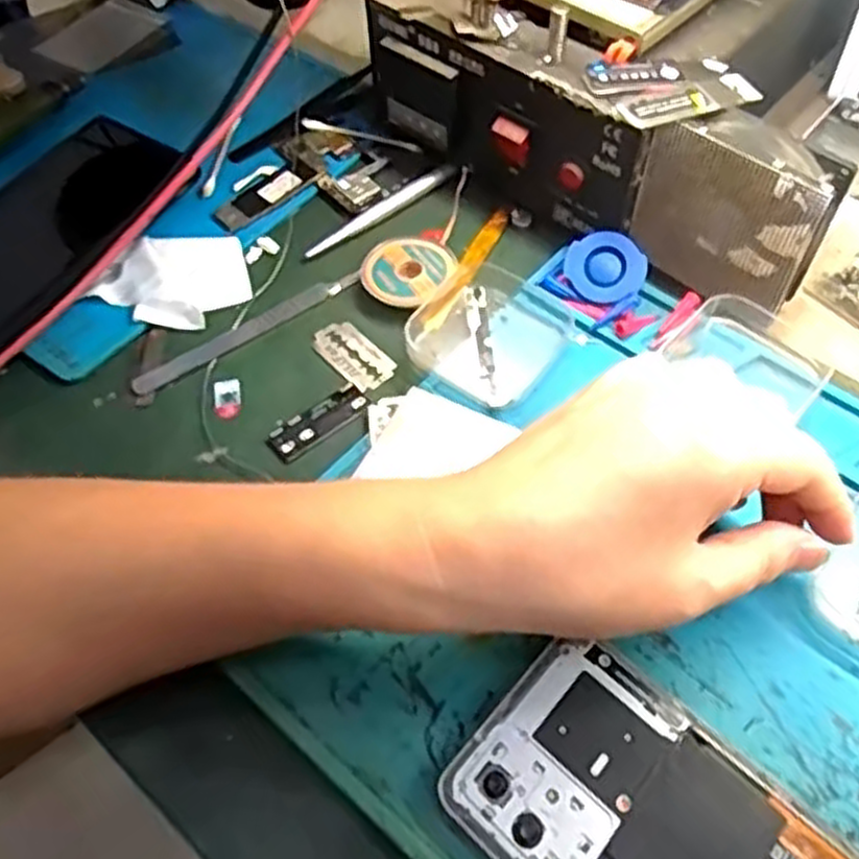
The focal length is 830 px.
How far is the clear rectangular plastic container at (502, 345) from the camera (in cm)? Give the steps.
Endpoints: (421, 306), (522, 399)
Actual span ≈ 6.3 cm
Apparent span = sqrt((522 - 421)^2 + (399 - 306)^2) = 137 px
Distance from the camera = focal length * actual span / apparent span = 830 * 6.3 / 137 = 38.2 cm
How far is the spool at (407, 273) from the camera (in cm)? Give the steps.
Endpoints: (358, 269), (456, 269)
Actual span ≈ 4.8 cm
Apparent span = 456 - 358 = 98 px
Distance from the camera = focal length * actual span / apparent span = 830 * 4.8 / 98 = 40.7 cm
